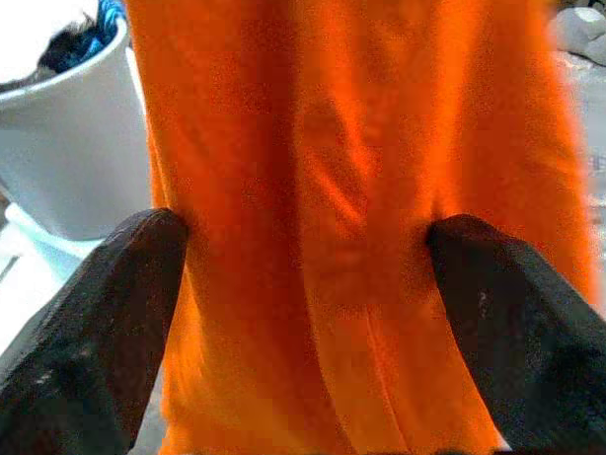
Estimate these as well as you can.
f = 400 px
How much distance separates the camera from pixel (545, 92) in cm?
8.8 cm
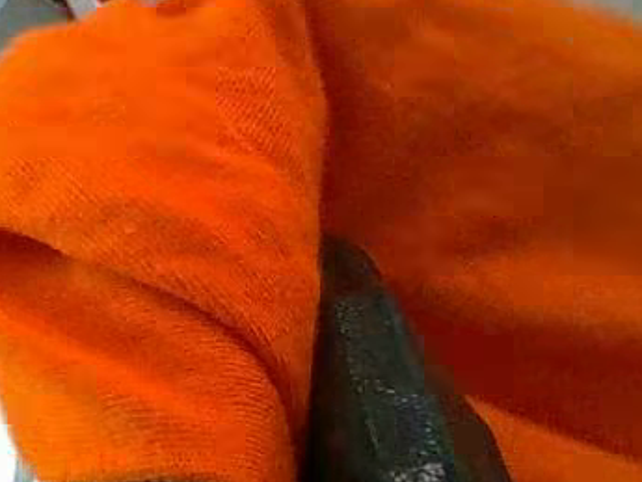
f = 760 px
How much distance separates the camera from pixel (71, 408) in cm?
5.7 cm
